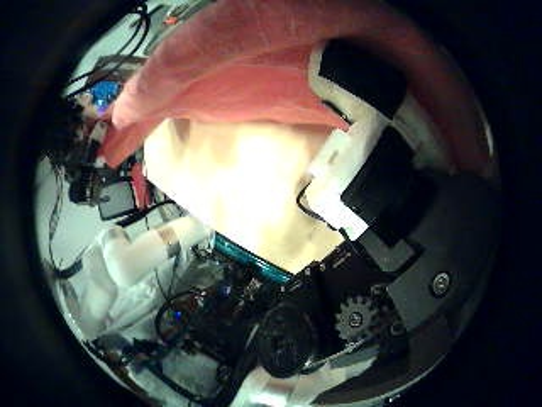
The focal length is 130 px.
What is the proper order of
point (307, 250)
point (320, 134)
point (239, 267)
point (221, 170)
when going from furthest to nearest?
point (239, 267)
point (221, 170)
point (307, 250)
point (320, 134)

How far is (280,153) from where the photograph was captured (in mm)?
217

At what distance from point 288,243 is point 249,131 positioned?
0.235m

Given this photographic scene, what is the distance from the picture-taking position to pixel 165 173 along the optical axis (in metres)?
0.374

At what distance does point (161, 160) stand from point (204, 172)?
0.815 ft

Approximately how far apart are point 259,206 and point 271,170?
75 millimetres

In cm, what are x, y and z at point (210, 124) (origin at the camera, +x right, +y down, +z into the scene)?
(-13.1, -17.7, 25.7)

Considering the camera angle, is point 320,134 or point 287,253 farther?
point 287,253

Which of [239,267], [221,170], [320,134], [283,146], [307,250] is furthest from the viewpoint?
[239,267]

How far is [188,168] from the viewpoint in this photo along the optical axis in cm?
31.6

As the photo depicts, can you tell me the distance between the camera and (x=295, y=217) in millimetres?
234

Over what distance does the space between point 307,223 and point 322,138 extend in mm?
149

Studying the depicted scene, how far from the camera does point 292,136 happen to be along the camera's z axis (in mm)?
202

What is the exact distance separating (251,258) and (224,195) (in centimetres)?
20.6

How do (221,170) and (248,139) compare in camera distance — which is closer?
(248,139)

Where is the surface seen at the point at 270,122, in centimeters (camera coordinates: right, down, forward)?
(0.6, -13.9, 20.9)

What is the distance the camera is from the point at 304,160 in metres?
0.204

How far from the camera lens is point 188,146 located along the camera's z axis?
29.9 cm

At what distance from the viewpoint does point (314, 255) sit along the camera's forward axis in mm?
236

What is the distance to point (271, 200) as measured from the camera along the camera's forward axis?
244 mm

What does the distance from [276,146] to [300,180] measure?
0.239ft

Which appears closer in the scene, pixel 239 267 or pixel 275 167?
pixel 275 167

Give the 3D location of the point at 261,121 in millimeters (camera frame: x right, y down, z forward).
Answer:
(-10, -146, 214)
